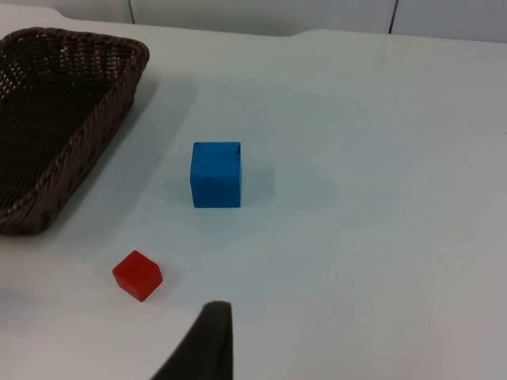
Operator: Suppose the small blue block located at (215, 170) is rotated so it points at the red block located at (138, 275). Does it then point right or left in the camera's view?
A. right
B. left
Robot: B. left
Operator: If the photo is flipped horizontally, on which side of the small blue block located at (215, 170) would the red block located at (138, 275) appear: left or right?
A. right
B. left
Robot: A. right
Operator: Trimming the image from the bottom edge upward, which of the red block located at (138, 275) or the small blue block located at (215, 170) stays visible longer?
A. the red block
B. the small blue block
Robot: B. the small blue block
